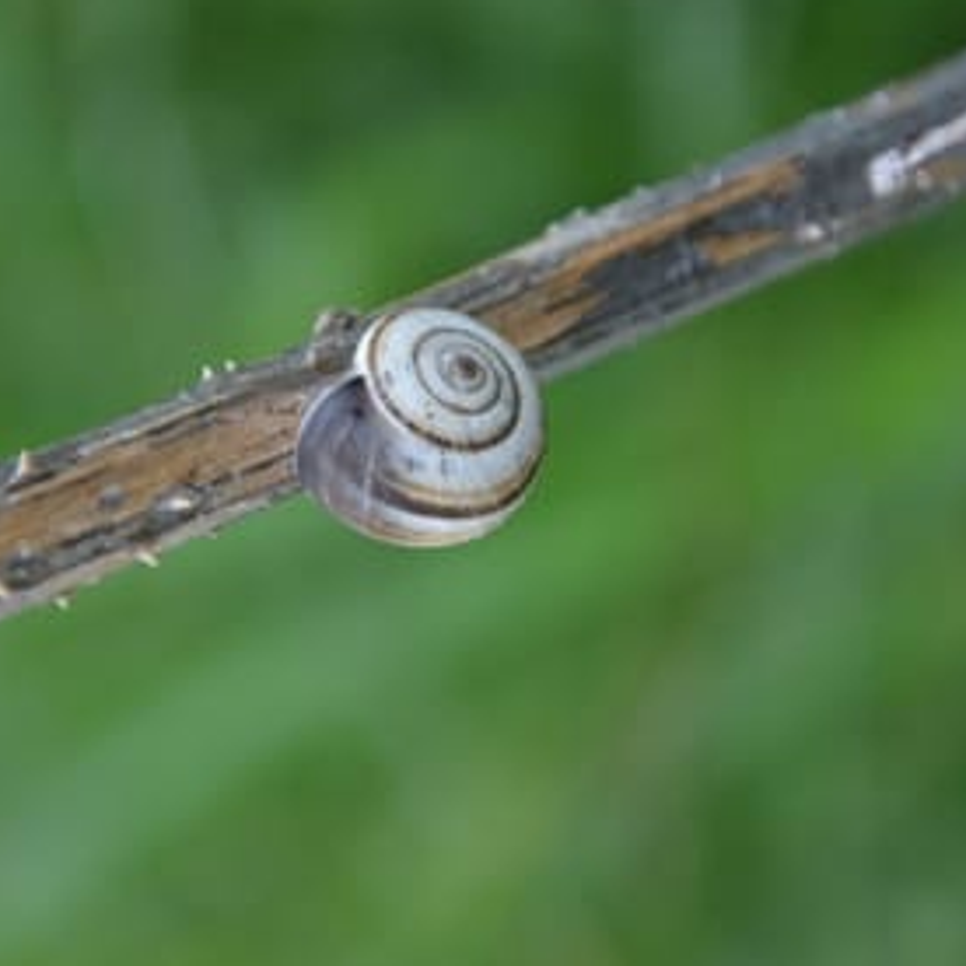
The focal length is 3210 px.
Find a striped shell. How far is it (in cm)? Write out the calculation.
Location: (425, 432)
Edge pixels: (327, 509), (519, 355)
Size in pixels = √((519 − 327)² + (509 − 355)²) = 246 px
True size ≈ 1.5 cm
Distance from the camera = focal length × true size ÷ size in pixels = 3210 × 1.5 ÷ 246 = 19.6 cm
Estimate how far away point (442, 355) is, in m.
0.194
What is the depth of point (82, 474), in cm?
19.3
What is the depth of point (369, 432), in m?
0.196
